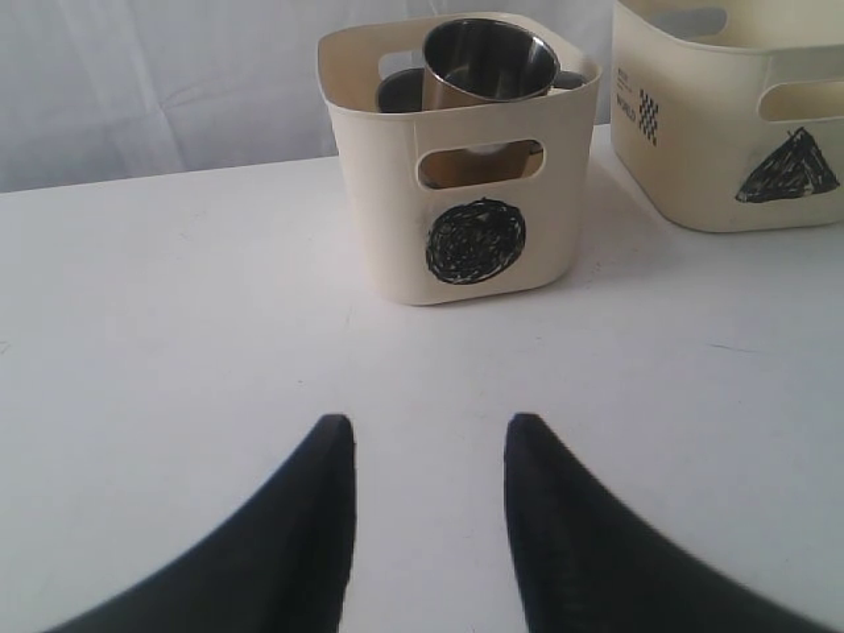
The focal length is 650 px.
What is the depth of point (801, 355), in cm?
42.5
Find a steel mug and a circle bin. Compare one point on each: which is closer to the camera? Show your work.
Steel mug: pixel (488, 60), depth ≈ 54.7 cm
Circle bin: pixel (463, 197), depth ≈ 44.3 cm
Compare the depths: 44.3 < 54.7
Closer: circle bin
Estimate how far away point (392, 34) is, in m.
0.598
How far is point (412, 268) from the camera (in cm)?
47.8
